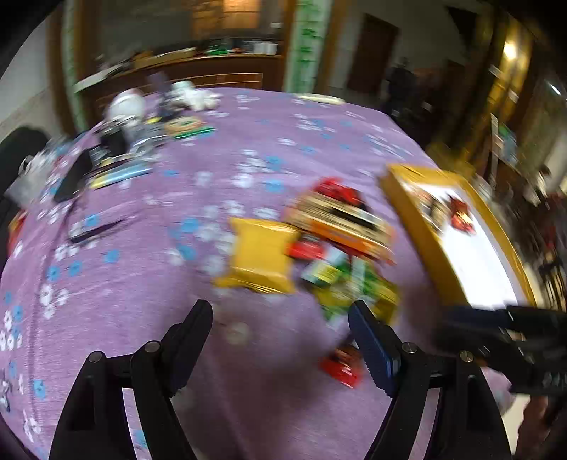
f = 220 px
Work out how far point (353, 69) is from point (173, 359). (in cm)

Measured in 3D, the distance from point (353, 69) to point (173, 359) is 524.3 cm.

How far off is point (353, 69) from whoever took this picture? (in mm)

The distance between the lens and point (353, 69) is 3328 mm.

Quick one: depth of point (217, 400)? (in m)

Point (217, 400) is at a depth of 0.132 m.

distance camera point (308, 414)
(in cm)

Measured from the camera, point (308, 414) is 13.3 cm away.

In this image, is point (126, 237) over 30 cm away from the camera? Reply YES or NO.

NO.

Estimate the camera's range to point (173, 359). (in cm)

The range from the camera to point (173, 359) is 6.5 cm.

